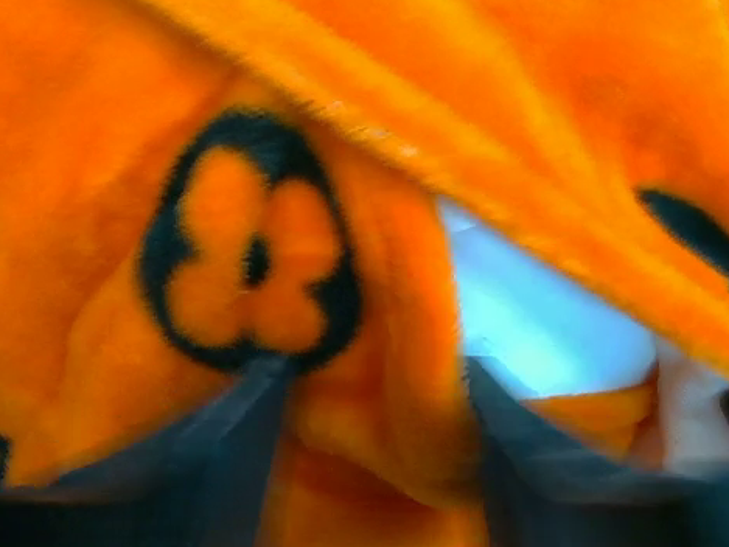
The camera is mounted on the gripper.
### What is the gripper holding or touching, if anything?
Its fingers appear to be up against the soft fabric, but it isn't clear that they are gripping it.

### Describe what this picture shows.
A close-up of soft orange fabric with black markings, including a flower-like shape in a black surround, with two dark gripper fingers at the bottom and a pale bluish-white surface showing through a gap.

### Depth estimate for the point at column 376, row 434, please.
13 cm.

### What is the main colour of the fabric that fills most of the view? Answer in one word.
Orange

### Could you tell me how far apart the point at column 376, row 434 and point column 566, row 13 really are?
9 cm.

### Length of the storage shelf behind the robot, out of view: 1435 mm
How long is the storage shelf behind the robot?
The storage shelf is 1435 mm long.

